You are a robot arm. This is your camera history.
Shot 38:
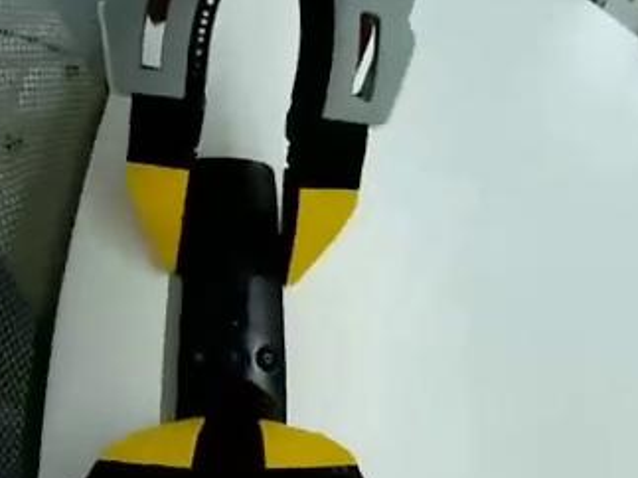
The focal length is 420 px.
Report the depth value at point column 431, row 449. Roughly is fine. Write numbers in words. Fifteen centimetres
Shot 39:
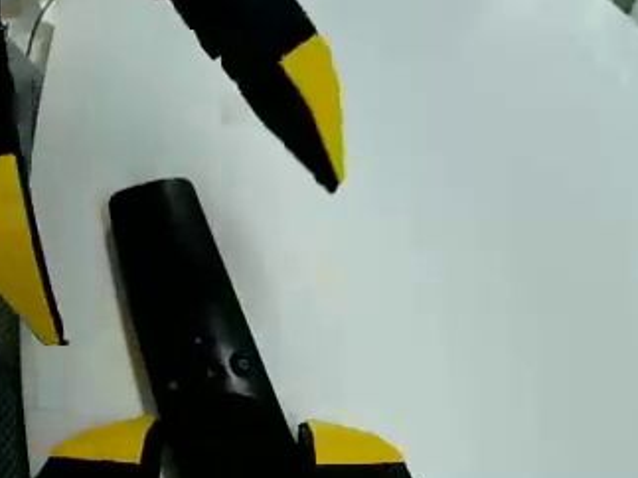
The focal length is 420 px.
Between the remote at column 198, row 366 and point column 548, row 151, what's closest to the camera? The remote at column 198, row 366
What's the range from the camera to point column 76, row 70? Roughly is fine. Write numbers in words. Twenty-two centimetres
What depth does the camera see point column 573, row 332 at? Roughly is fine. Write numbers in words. Seventeen centimetres
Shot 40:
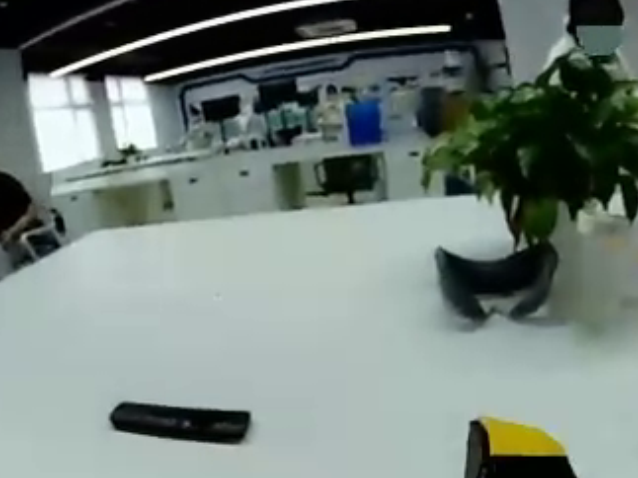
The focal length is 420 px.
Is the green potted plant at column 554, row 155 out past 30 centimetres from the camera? Yes
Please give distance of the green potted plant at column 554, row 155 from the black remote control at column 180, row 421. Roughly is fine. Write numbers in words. Fifty centimetres
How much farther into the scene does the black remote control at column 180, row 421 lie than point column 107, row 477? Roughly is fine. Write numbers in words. Seven centimetres
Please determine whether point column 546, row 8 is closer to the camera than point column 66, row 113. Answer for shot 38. No
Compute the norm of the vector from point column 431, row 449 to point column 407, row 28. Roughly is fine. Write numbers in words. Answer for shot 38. Fifteen centimetres
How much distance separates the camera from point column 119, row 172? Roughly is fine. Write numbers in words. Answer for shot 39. Eighteen centimetres
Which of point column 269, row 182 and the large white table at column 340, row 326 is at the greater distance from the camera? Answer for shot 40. Point column 269, row 182
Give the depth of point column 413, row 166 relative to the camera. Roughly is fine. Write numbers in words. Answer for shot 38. Twenty-two centimetres
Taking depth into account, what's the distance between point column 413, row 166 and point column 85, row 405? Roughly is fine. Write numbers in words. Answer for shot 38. Nineteen centimetres
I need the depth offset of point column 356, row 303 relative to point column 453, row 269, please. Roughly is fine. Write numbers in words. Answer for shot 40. Nine centimetres
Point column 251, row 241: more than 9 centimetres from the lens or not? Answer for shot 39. Yes
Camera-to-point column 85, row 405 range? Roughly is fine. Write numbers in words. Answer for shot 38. Twelve centimetres
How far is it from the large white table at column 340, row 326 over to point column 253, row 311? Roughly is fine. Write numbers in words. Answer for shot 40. Fifteen centimetres
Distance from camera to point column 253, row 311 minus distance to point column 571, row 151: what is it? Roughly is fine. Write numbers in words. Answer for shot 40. Nineteen centimetres
